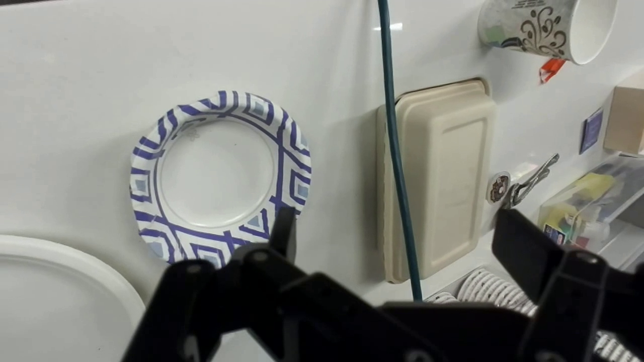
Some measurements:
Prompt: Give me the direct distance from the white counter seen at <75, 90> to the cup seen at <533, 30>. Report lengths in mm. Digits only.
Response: 417

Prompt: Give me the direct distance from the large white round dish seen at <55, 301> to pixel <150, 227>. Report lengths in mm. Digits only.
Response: 97

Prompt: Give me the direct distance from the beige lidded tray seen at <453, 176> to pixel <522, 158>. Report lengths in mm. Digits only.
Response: 285

